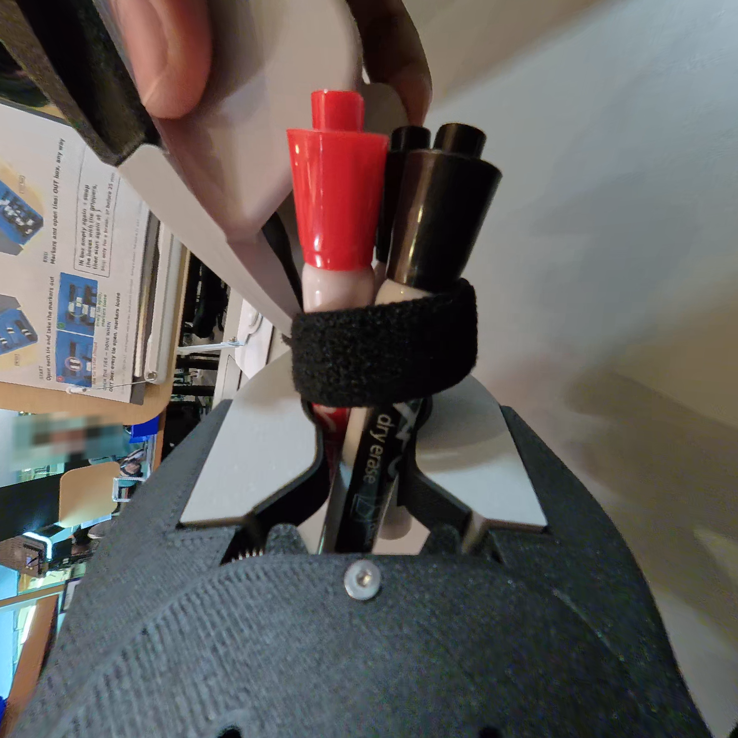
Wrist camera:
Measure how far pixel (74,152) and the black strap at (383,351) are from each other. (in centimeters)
About 44.7cm.
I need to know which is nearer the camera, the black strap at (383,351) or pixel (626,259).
The black strap at (383,351).
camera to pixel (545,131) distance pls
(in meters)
About 0.165m.
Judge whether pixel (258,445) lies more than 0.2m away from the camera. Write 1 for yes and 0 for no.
0
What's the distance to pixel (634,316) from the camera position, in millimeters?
About 131mm.
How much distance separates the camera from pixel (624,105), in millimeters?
About 139mm.
